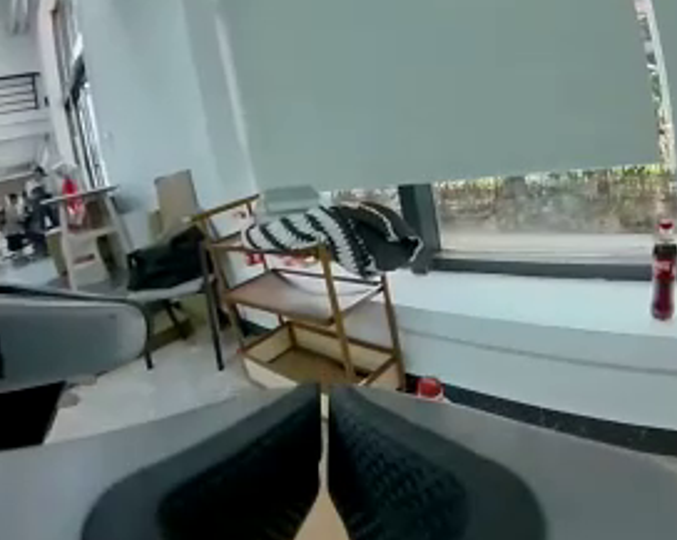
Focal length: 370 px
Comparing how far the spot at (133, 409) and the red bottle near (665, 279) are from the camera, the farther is the spot at (133, 409).
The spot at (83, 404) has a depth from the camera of one hundred sixty-nine centimetres.
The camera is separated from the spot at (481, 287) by one hundred twenty-five centimetres.
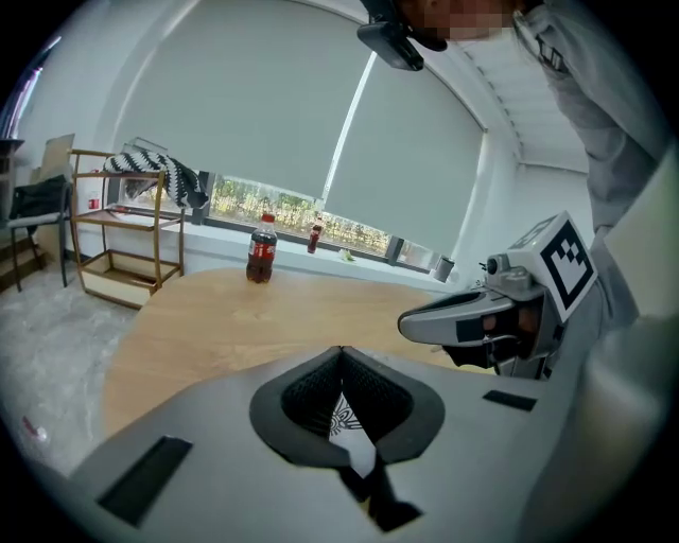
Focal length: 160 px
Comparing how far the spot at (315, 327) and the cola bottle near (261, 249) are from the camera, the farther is the cola bottle near (261, 249).
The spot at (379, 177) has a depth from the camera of one hundred nineteen centimetres.
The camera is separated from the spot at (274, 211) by one hundred sixteen centimetres.
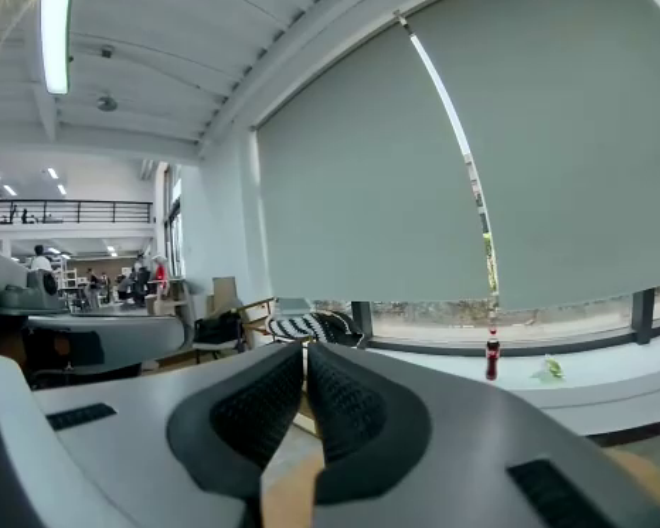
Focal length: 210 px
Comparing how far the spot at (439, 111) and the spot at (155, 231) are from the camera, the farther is the spot at (155, 231).
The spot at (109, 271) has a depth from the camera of four hundred ninety-five centimetres.
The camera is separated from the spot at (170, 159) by two hundred fourteen centimetres.
